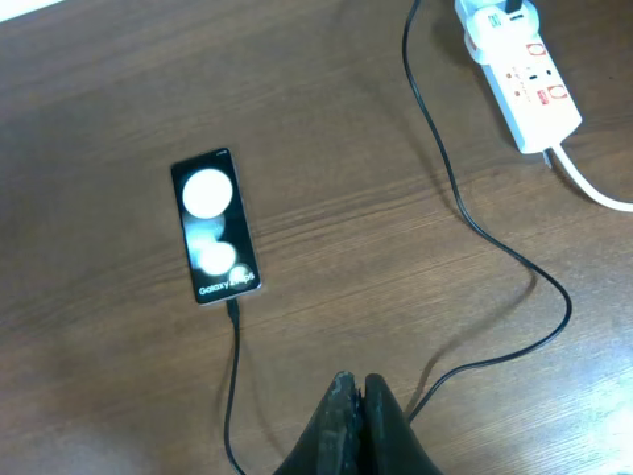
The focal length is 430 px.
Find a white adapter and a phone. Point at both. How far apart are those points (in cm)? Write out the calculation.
White adapter: at (505, 45), depth ≈ 43.4 cm
Phone: at (210, 202), depth ≈ 46.7 cm
Offset across the image ≈ 35.0 cm
Depth offset = 46.7 - 43.4 = 3.3 cm
Total distance = √(offset across the image² + depth offset²) = √(35.0² + 3.3²) = 35.2 cm
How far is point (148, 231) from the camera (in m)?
0.47
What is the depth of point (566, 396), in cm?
39.6
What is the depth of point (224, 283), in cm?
44.5
